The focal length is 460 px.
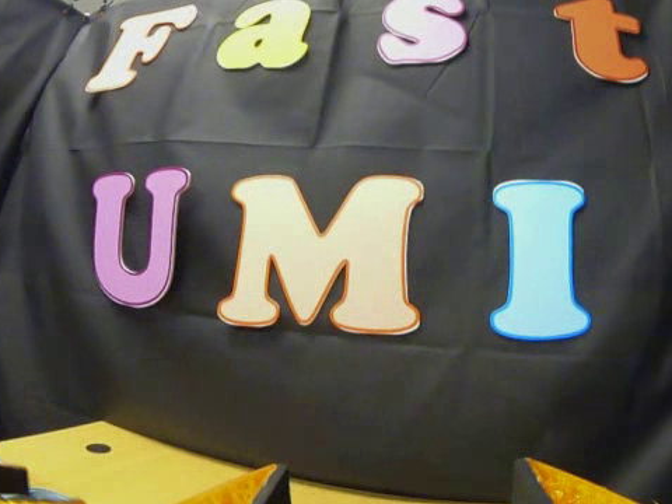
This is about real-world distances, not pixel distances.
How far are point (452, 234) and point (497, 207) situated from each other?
93mm

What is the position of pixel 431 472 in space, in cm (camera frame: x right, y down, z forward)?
(15.0, 42.1, 65.5)

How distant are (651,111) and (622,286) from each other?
40.5 cm

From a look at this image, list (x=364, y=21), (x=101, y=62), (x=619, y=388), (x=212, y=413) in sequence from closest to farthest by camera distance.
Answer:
(x=619, y=388), (x=212, y=413), (x=364, y=21), (x=101, y=62)

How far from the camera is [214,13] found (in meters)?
0.983

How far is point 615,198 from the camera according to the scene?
2.161 ft

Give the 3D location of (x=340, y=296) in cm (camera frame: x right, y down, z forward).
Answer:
(0.7, 8.3, 74.3)

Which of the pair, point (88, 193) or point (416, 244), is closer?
point (416, 244)

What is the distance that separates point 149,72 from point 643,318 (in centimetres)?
123.0

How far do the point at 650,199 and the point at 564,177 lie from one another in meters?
0.167

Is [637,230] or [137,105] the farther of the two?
[137,105]

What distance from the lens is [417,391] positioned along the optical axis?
685 millimetres

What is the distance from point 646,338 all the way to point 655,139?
16.64 inches

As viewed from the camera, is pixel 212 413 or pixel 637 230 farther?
pixel 212 413

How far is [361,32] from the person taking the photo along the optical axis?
0.852 meters

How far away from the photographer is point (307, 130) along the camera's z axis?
0.823 meters

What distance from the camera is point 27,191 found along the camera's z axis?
966 mm

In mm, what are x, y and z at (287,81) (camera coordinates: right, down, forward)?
(-109, -397, 863)

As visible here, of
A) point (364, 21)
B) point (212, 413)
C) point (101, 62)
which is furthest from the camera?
point (101, 62)

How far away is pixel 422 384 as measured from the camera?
26.97 inches

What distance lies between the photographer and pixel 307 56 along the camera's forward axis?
0.869 m

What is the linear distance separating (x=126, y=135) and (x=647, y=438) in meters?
1.286

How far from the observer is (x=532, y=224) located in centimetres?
68.8
